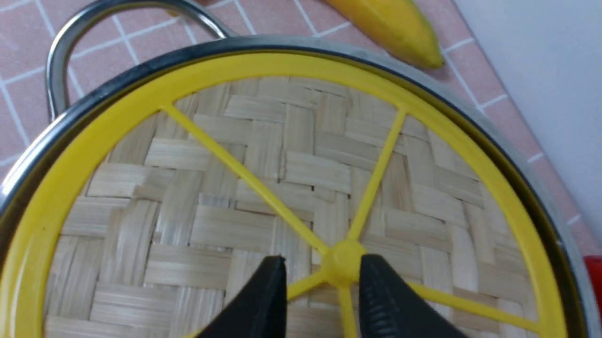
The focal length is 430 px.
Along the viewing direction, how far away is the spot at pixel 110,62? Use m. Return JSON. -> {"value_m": 0.28}
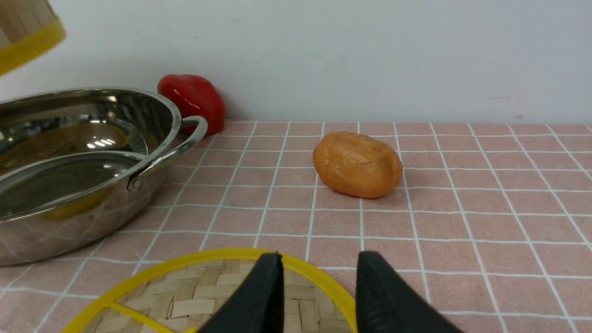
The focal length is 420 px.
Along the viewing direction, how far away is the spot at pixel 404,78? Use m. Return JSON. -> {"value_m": 0.55}
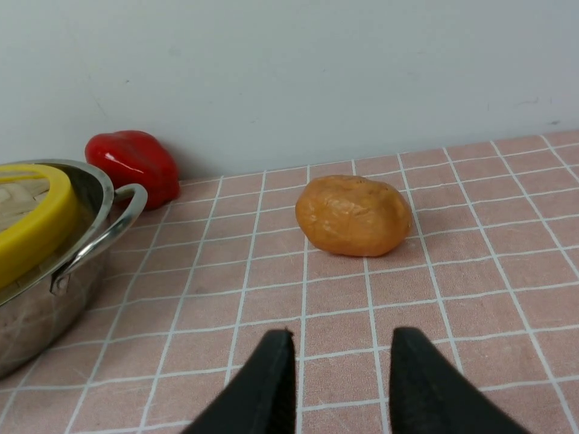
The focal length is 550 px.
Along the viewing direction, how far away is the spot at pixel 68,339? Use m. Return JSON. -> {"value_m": 0.42}
